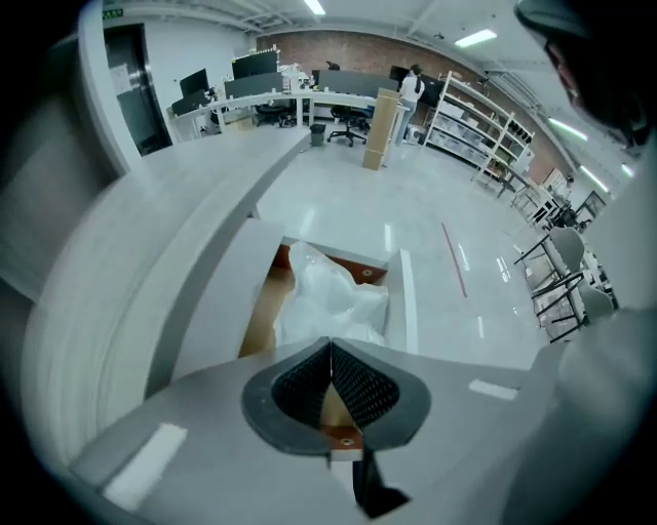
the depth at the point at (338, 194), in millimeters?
1323
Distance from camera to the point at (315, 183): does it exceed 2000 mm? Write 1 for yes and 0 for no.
0
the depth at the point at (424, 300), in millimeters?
843
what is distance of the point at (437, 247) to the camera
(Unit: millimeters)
1078
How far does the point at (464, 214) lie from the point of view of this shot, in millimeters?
1400
